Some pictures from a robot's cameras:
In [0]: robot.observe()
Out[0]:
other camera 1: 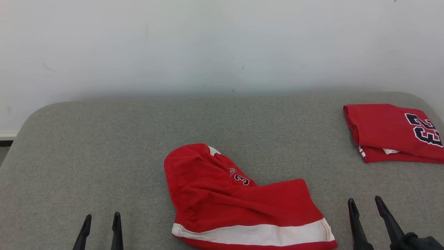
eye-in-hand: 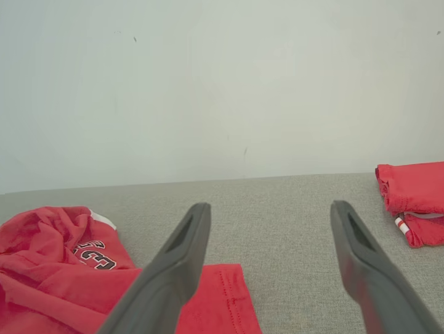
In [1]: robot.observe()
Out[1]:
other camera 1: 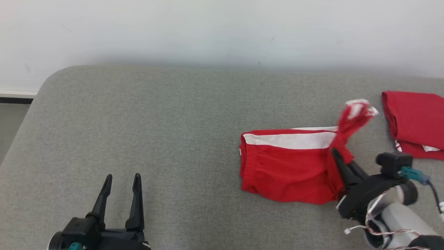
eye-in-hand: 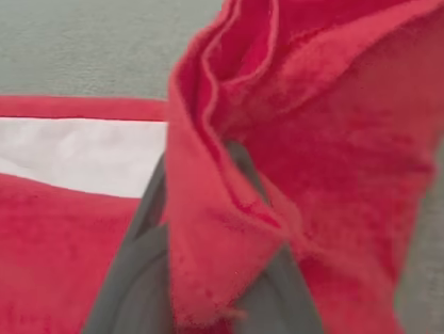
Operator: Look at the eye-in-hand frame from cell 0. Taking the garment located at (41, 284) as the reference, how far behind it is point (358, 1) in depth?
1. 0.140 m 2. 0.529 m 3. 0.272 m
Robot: 3.
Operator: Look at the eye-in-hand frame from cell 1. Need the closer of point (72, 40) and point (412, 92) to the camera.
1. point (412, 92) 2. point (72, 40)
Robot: 1.
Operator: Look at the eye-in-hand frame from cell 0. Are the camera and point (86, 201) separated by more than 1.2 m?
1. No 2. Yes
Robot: 1.
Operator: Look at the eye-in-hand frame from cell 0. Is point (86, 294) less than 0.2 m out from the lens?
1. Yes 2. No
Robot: 2.
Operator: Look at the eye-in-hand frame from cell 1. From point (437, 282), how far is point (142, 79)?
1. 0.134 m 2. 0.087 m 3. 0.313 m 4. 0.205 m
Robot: 4.
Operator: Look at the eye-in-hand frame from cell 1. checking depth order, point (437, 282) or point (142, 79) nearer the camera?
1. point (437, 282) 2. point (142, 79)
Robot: 1.
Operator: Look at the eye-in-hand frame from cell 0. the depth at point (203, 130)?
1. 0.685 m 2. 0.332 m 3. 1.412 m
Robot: 1.
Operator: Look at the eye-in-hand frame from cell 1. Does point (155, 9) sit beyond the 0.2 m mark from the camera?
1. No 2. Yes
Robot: 2.
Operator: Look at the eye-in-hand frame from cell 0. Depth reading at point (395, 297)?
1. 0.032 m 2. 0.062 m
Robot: 2.
